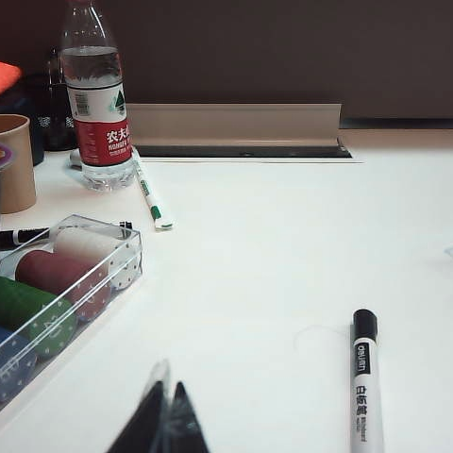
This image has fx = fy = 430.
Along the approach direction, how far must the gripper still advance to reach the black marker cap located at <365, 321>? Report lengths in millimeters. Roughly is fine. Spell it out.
one hundred seventy-five millimetres
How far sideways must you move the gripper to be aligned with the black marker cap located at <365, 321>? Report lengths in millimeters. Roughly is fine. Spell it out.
right by one hundred twenty millimetres
